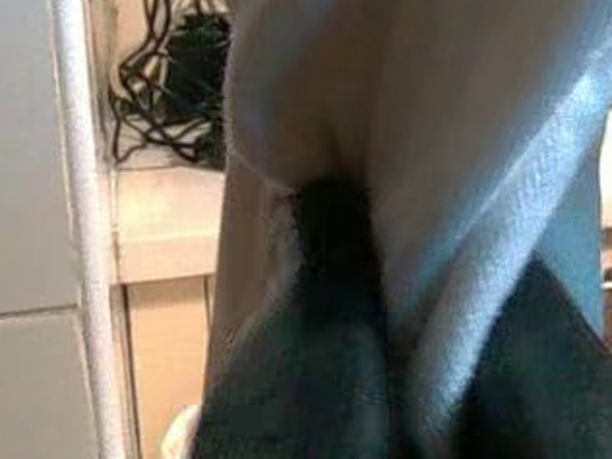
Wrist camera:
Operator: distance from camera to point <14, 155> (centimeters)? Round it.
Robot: Measured from the camera, point <14, 155> is 36 centimeters away.
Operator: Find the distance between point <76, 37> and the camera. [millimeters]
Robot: From the lens, point <76, 37> is about 344 millimeters away.
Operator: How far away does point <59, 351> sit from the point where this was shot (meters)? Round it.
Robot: Point <59, 351> lies at roughly 0.39 meters from the camera.
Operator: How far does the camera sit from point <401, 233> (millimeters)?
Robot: From the viewpoint of this photo, point <401, 233> is 65 millimeters away.
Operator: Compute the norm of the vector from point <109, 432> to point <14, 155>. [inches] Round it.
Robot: Taking depth into account, point <109, 432> and point <14, 155> are 6 inches apart.
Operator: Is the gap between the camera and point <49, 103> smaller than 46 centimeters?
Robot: yes
